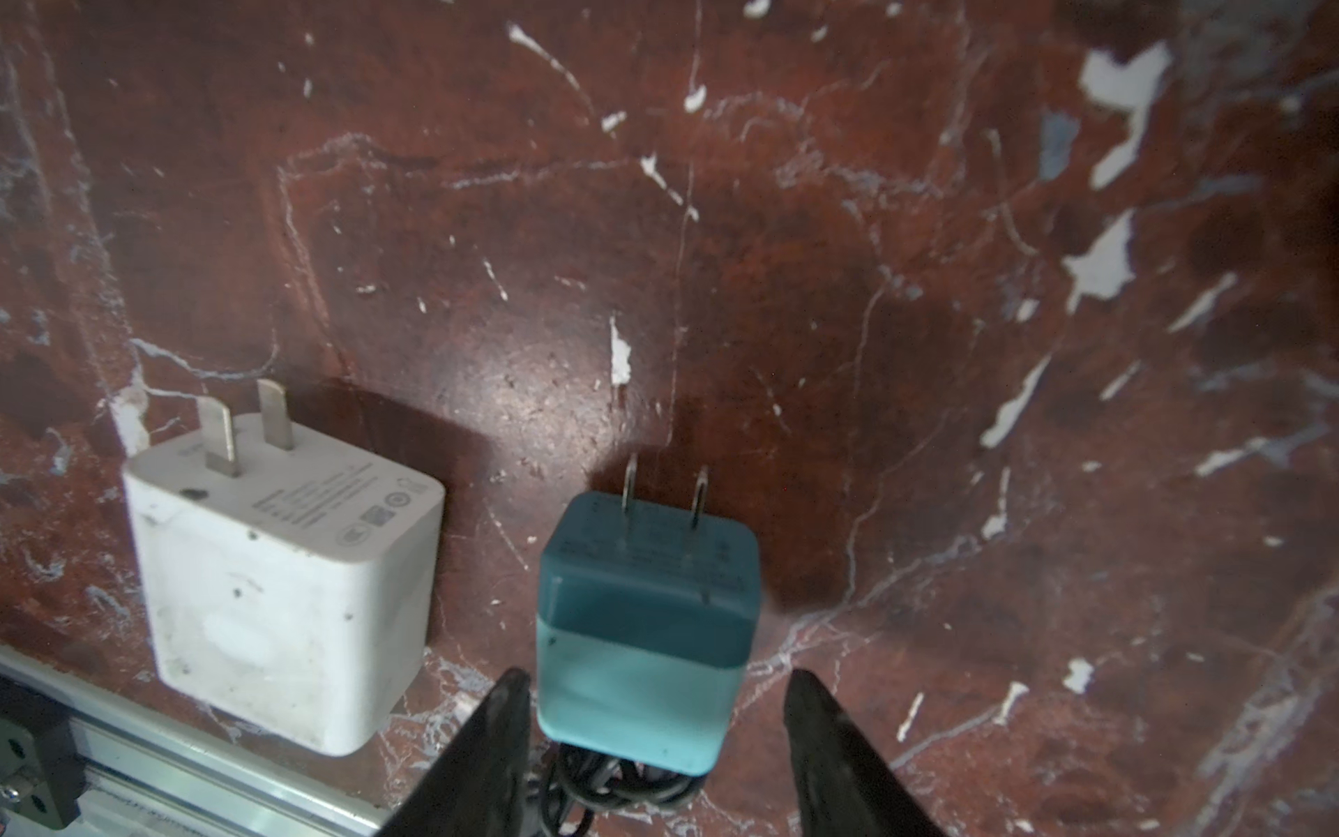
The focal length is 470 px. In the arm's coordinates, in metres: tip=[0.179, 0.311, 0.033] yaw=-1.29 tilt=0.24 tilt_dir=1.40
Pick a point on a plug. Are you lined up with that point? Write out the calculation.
Plug: at (649, 616)
Where the gripper would land: (646, 691)
Gap right in the picture ~ 0.002 m
Gap up in the picture ~ 0.020 m
Picture right, in the arm's axes = (cos(yaw), sin(yaw)) = (cos(-1.29), sin(-1.29)) = (0.277, -0.961)
Picture up, in the arm's axes = (-sin(yaw), cos(yaw)) = (0.961, 0.277)
Move = gap right * picture right + gap up * picture up = 0.002 * (0.277, -0.961) + 0.020 * (0.961, 0.277) = (0.020, 0.004) m
Target = tip + move = (0.179, 0.311) + (0.020, 0.004) = (0.199, 0.315) m
Distance to move = sqrt(0.020**2 + 0.004**2) = 0.02040 m
Lined up (within 0.02 m)? 0.02040 >= 0.02, so no
